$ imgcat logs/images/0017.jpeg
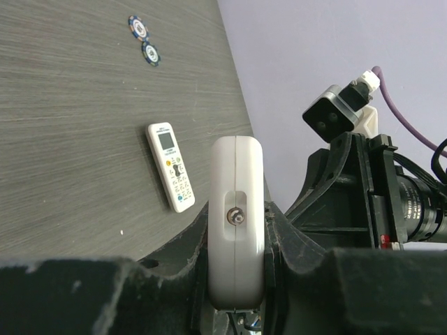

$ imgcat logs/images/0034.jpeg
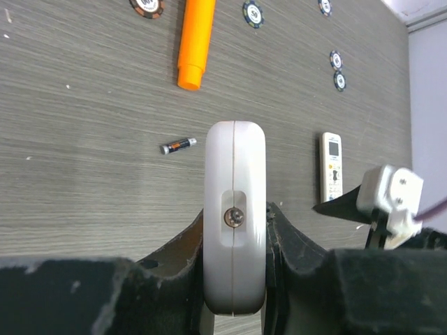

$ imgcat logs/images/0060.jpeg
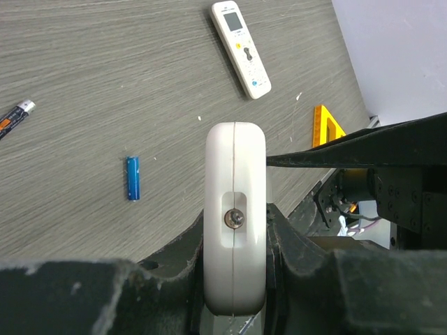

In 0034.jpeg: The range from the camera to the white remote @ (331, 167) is 49.5 centimetres.
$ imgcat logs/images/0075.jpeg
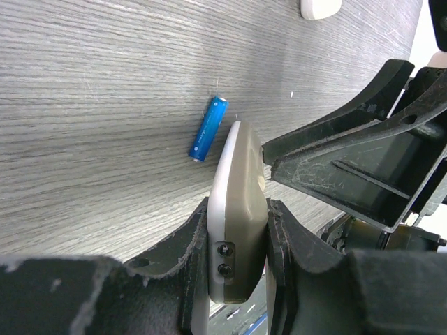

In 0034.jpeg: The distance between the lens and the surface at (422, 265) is 3.2 centimetres.
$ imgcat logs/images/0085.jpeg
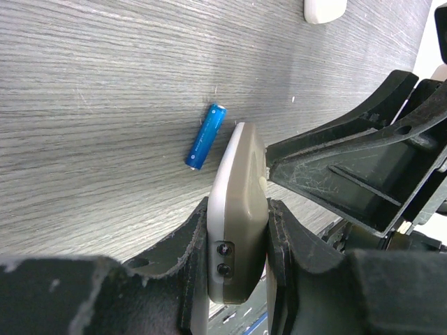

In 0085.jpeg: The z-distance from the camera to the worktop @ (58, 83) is 12.6 centimetres.
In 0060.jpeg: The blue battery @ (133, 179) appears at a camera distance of 29.4 centimetres.
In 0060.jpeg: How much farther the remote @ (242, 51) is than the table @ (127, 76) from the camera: 8.9 centimetres.
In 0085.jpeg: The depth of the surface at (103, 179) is 15.3 centimetres.
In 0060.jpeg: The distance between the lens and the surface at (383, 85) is 71.6 centimetres.
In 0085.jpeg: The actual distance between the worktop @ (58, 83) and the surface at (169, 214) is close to 9.9 centimetres.
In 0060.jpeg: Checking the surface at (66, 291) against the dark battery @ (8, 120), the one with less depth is the surface at (66, 291).
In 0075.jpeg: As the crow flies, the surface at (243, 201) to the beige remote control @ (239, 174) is 1.8 centimetres.
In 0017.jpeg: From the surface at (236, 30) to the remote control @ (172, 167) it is 54.9 centimetres.
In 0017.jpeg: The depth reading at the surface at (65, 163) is 32.7 centimetres.
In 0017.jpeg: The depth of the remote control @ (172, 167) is 44.4 centimetres.
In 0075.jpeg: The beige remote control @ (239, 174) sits 11.8 centimetres from the camera.
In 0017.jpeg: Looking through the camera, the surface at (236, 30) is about 82.7 centimetres away.
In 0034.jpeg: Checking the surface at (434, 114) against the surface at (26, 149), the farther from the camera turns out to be the surface at (434, 114).
